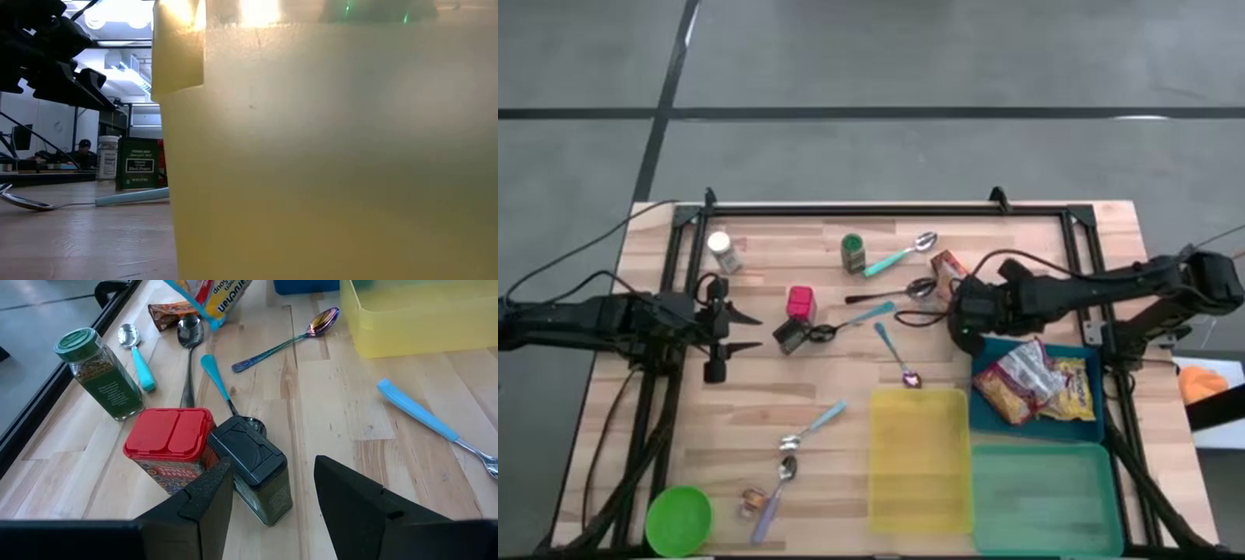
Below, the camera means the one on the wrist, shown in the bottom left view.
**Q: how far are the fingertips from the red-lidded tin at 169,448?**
10.0 cm

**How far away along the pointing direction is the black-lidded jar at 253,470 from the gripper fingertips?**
4.1 cm

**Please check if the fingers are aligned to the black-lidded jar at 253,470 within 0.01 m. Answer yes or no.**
no

